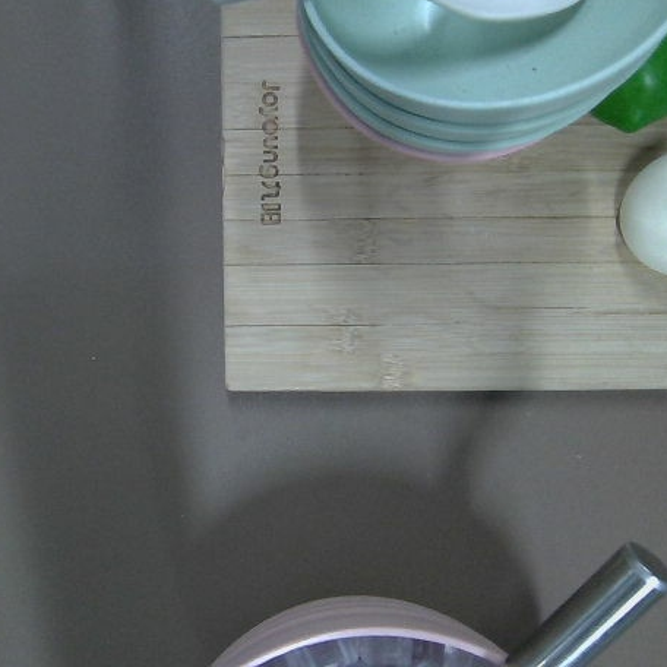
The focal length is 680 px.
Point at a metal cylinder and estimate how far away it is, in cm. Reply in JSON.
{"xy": [635, 578], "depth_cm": 22.5}
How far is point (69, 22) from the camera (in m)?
0.349
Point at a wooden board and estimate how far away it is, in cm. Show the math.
Pixel: (391, 271)
Edges: (224, 193), (622, 193)
Apparent span = 622 − 224 = 398 px
Actual span ≈ 19.6 cm
Depth = focal length × actual span / apparent span = 680 × 19.6 / 398 = 33.5 cm
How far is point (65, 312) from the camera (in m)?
0.358
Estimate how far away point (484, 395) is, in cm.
35.0
